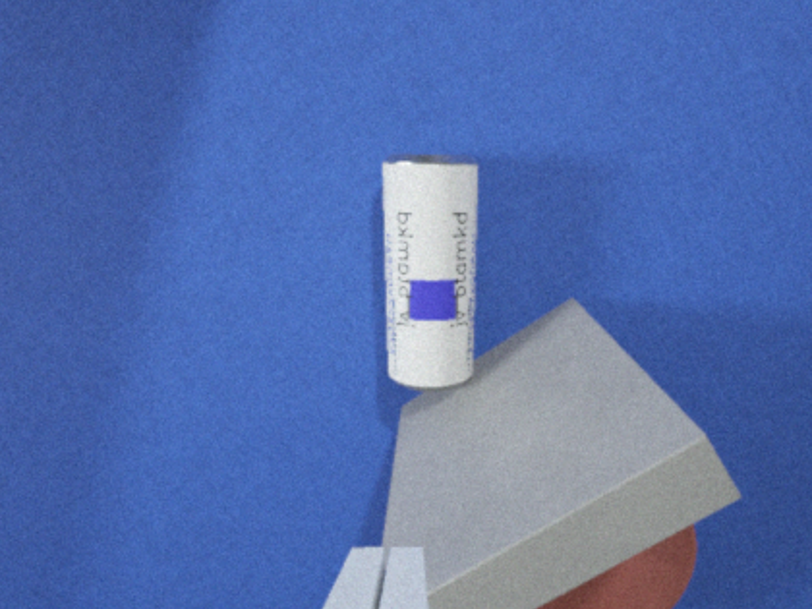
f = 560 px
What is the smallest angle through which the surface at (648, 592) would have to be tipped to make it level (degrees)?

84 degrees

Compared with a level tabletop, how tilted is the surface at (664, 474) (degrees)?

1 degree

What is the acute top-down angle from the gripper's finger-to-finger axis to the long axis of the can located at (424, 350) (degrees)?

88 degrees

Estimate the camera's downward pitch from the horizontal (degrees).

75 degrees

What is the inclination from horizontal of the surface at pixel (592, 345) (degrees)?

90 degrees

